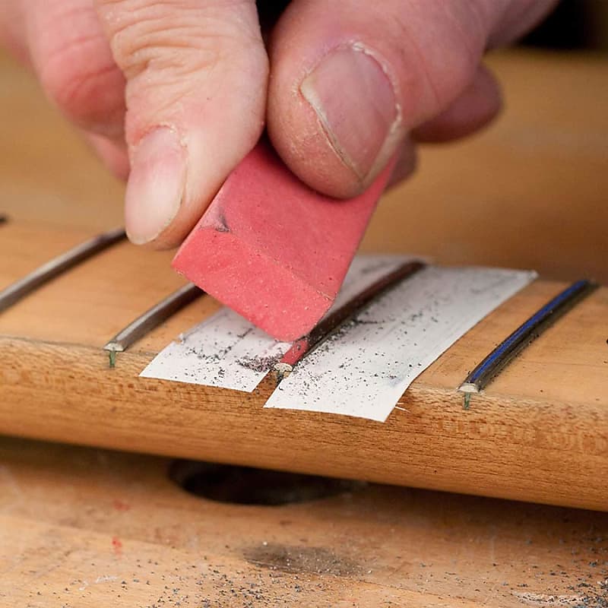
The white masking tape strip located at column 245, row 342 is how far from the pink eraser located at column 276, row 245? Tell me briefly.
Answer:
Close to 1.5 centimeters.
What is the depth value of the point at column 73, row 324? Tell me briefly.
Answer:
It's about 23.7 centimeters away.
Find the distance between the white masking tape strip located at column 245, row 342 and the camera. Tell me briefly.
Answer:
Its depth is about 22.5 centimeters.
What's the z-distance of the pink eraser located at column 276, row 245 from the camera? Tell me briefly.
Answer:
It's 21.9 centimeters away.
what is distance of the fret wire located at column 525, row 337 to the camera
Tell me briefly.
Answer:
Roughly 22.6 centimeters from the viewpoint.
What distance separates the point at column 220, row 156 from the camera? Tell me briefly.
Answer:
It's about 22.3 centimeters away.
50 centimeters — is the point at column 210, row 336 closer than that to the camera? Answer yes or no.
Answer:
yes
Guess how far the point at column 33, row 348 is from the lens. Tell me briefly.
Answer:
Roughly 22.9 centimeters from the viewpoint.
